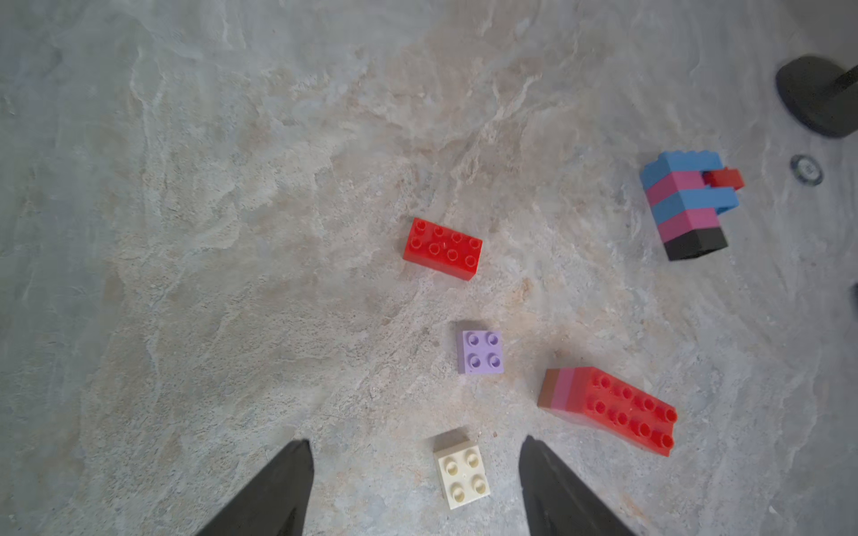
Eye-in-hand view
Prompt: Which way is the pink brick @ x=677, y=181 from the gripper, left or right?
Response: right

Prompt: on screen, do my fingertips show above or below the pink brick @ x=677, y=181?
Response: below

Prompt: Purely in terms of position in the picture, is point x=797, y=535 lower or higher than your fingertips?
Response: lower

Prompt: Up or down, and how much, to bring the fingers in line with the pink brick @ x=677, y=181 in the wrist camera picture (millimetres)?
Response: up by 38

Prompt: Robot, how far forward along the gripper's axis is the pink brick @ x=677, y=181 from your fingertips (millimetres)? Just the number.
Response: 231

